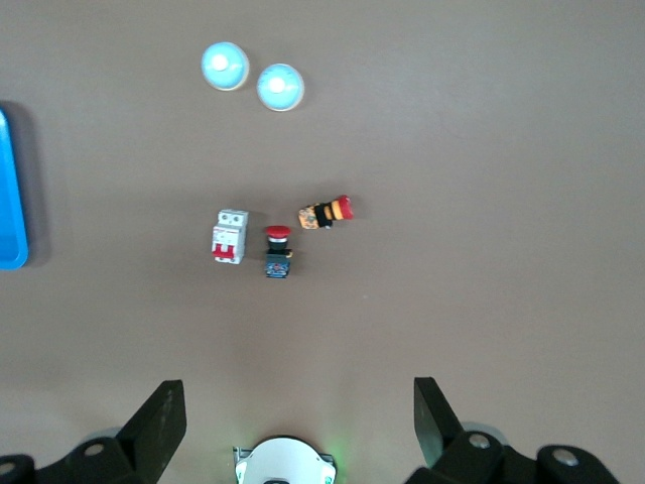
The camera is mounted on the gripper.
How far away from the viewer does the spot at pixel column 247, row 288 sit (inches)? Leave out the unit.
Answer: 25.6
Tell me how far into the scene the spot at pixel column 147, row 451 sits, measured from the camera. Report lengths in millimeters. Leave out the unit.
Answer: 118
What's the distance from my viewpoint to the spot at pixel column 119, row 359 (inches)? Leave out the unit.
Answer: 27.4
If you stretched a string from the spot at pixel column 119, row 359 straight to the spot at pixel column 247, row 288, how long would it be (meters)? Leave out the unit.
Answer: 0.279
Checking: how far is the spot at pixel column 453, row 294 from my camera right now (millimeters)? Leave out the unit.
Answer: 637
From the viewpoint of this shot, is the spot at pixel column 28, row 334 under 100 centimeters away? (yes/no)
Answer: yes
